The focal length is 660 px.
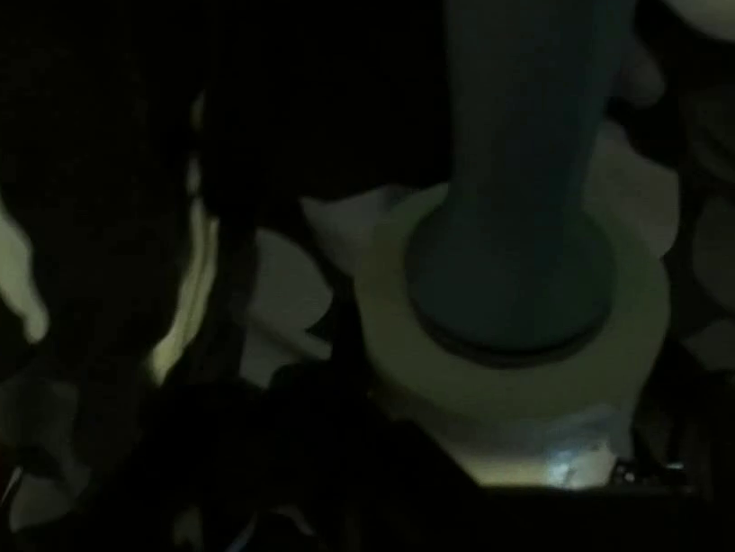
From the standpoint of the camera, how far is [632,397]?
0.397 ft

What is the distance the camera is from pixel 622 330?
0.125 m

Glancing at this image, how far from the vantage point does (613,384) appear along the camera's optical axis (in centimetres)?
12.0

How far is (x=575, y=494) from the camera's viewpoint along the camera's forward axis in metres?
0.095

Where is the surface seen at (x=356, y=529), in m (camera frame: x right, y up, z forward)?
(-0.002, -0.039, 0.102)

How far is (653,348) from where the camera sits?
0.124 metres

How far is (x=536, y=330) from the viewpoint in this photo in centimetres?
12.1

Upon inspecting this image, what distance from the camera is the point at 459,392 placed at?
4.72 inches

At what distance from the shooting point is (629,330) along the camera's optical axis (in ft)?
0.411

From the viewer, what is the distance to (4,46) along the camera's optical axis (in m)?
0.155

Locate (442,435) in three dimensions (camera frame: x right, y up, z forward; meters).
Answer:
(0.014, -0.030, 0.125)

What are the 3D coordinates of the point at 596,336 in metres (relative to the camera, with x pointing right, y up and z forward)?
(0.043, -0.011, 0.124)
